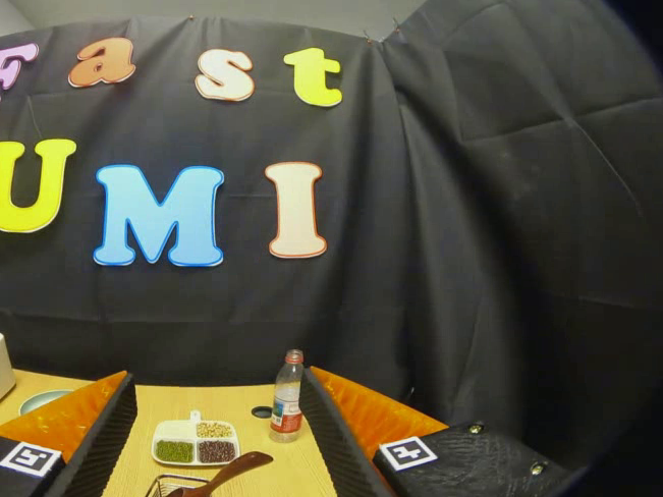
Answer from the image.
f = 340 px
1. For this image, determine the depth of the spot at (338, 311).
0.940 metres.
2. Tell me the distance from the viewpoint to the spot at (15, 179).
0.573 metres.
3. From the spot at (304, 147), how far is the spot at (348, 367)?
0.731 metres.
